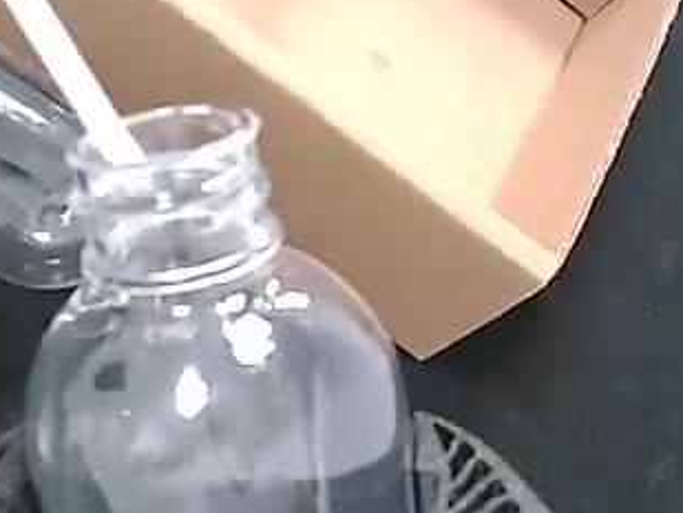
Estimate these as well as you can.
quick q: point column 427, row 284 under 600 mm from the cam?
A. No
B. Yes
-> B
What's the range from the camera to point column 160, row 306?
A. 213 mm
B. 105 mm
C. 432 mm
D. 877 mm
-> B
How far off is point column 383, row 151 from whoever took this picture?
A. 99 mm
B. 208 mm
-> B
